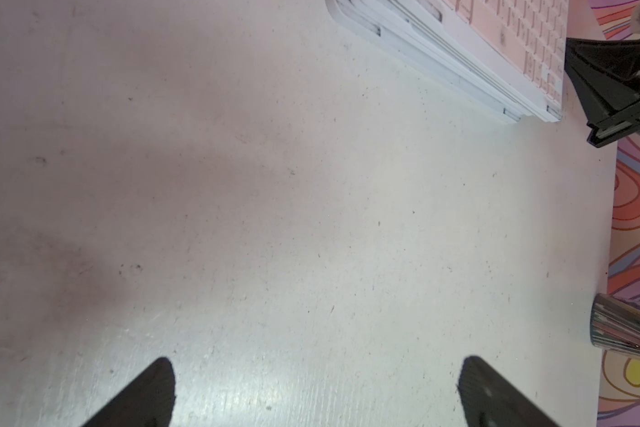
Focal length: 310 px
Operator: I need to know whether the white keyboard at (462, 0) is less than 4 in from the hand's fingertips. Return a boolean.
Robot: false
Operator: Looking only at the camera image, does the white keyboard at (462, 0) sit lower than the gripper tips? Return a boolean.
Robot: false
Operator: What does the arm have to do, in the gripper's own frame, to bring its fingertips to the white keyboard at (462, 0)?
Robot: right 3.5 in / up 4.3 in / forward 6.2 in
